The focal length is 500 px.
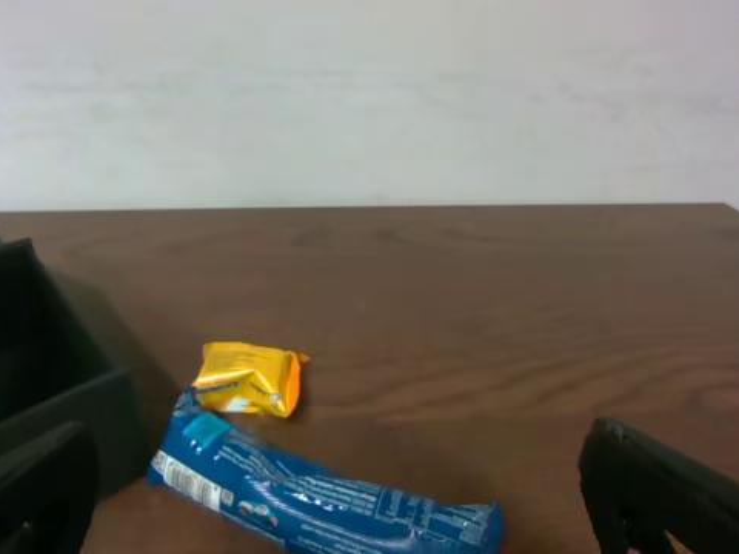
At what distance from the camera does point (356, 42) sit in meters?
0.528

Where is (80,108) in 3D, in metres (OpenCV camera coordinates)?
(-0.320, -0.187, 0.529)

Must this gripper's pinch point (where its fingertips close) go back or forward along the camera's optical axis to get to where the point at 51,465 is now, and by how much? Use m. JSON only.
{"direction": "back", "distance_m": 0.018}

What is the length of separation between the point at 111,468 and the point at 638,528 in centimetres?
25.4

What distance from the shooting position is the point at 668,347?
397 millimetres

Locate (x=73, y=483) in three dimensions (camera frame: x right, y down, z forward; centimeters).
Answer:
(-5.1, 3.6, 8.3)

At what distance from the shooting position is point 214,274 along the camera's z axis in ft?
1.517

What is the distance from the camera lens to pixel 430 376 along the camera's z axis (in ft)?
1.169

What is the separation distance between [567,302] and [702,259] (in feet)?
0.610

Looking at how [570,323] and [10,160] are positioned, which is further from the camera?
[10,160]

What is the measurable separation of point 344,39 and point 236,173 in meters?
0.192

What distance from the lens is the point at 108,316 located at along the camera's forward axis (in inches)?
15.69

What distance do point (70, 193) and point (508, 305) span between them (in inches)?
20.17

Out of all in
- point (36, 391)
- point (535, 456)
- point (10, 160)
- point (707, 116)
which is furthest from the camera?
point (707, 116)

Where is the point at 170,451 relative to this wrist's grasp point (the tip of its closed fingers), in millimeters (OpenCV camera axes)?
(-94, 54, 150)

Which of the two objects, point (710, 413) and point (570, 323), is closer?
point (710, 413)

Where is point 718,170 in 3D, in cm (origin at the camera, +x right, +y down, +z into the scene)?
(42.9, -13.2, 64.2)

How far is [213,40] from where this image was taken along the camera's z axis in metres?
0.512

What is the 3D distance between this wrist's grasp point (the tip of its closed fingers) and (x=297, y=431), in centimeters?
22.5

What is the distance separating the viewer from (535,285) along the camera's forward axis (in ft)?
1.535

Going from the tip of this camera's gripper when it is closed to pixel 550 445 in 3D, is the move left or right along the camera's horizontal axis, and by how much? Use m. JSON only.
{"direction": "right", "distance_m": 0.116}

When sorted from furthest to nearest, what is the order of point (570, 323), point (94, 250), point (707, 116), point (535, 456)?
point (707, 116) > point (94, 250) > point (570, 323) > point (535, 456)

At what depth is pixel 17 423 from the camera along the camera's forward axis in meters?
0.201

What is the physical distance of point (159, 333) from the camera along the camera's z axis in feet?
1.259

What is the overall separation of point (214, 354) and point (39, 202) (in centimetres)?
42.1

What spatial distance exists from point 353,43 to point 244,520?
1.547 feet

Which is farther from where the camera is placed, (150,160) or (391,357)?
(150,160)
